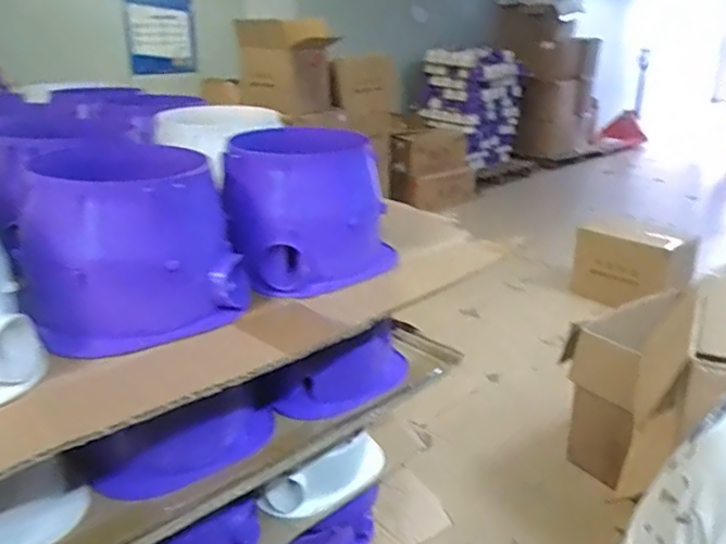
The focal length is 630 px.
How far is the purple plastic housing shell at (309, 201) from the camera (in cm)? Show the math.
Opposite edges: (223, 207), (385, 207)
Physical size ≈ 12.0 cm
Apparent size = 385 − 223 = 162 px
Distance = focal length × physical size ÷ apparent size = 630 × 12.0 ÷ 162 = 46.7 cm
